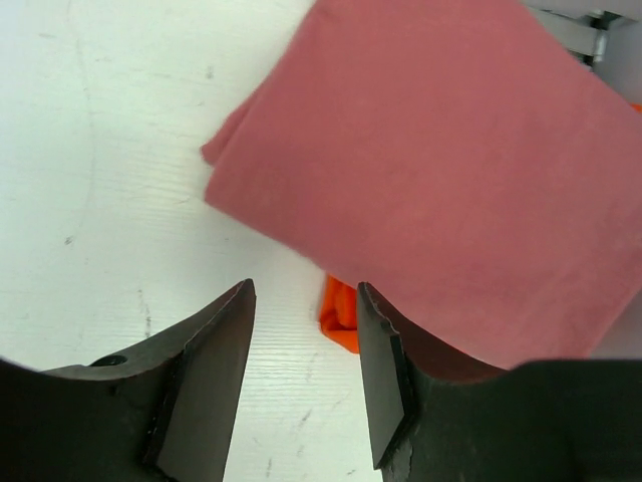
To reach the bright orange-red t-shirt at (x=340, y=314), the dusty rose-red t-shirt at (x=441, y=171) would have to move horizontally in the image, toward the left.
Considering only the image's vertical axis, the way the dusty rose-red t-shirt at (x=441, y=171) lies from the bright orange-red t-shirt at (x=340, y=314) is up.
